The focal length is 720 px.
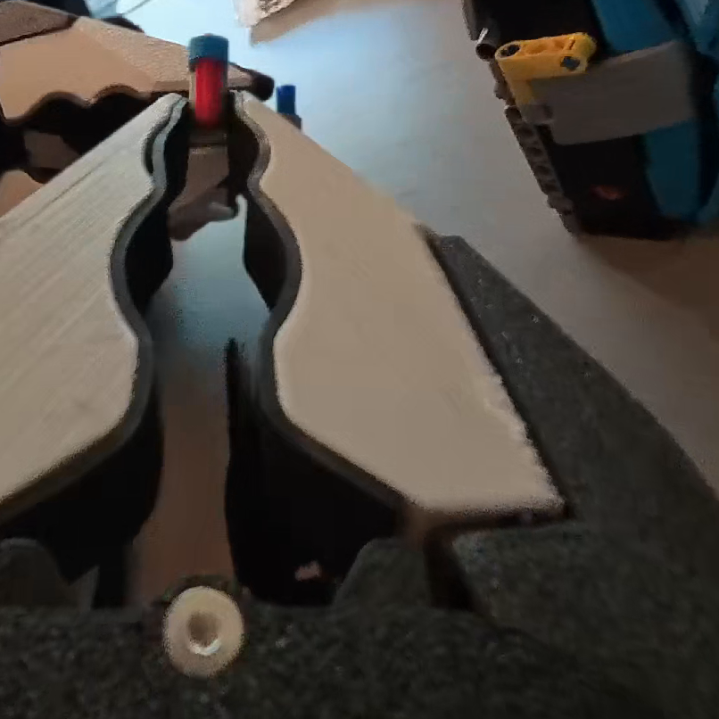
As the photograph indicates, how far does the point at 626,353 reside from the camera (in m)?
0.224

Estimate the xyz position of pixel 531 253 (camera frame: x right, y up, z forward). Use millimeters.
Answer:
(56, 39, 257)

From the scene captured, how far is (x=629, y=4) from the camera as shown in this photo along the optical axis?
0.555 ft

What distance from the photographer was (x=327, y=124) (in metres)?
0.361

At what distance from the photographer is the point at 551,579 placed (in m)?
0.069

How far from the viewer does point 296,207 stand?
0.099 metres

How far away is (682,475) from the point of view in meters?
0.078

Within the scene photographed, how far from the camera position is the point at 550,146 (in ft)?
0.731

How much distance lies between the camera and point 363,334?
3.31 inches

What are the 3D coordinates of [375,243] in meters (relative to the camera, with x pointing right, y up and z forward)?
(0.002, 0.016, 0.096)

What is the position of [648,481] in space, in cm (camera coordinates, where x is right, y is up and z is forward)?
(2.5, -0.9, 7.7)

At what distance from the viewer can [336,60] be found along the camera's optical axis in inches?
15.58

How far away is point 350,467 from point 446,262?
0.109ft
